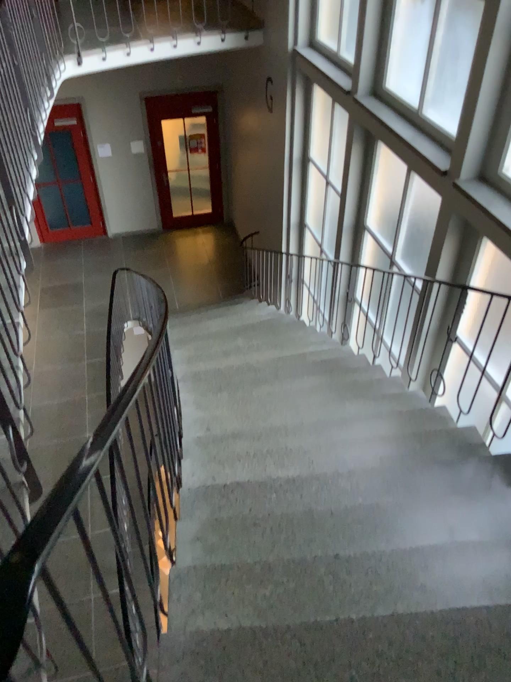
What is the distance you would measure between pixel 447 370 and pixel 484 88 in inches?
67.6

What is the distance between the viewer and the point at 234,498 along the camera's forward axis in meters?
2.56

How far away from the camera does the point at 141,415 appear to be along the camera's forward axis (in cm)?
163

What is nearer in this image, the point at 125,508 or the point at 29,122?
the point at 125,508

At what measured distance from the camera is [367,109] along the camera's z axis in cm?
451

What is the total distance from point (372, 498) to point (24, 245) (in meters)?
2.06

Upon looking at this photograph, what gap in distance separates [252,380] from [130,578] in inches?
119

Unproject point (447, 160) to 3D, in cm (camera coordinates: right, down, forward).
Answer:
(126, -113, 367)

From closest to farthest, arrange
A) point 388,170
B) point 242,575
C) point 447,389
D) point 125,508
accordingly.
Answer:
point 125,508 → point 242,575 → point 447,389 → point 388,170

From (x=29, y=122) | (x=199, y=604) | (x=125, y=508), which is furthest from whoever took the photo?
(x=29, y=122)

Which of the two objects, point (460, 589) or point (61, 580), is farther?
point (460, 589)

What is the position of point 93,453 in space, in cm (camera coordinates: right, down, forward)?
(-32, 23, 111)

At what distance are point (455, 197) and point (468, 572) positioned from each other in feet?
7.68

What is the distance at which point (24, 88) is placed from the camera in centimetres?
315

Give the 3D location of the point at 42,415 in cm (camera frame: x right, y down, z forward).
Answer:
(-71, 27, 189)

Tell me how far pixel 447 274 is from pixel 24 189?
8.67 feet

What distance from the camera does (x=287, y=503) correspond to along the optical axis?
8.15 ft

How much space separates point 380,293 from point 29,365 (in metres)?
2.91

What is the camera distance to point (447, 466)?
2727 millimetres

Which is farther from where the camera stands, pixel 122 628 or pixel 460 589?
pixel 460 589

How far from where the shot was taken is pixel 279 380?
4.30 meters

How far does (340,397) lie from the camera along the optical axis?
3.85 m

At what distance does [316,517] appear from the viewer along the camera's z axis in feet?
7.72
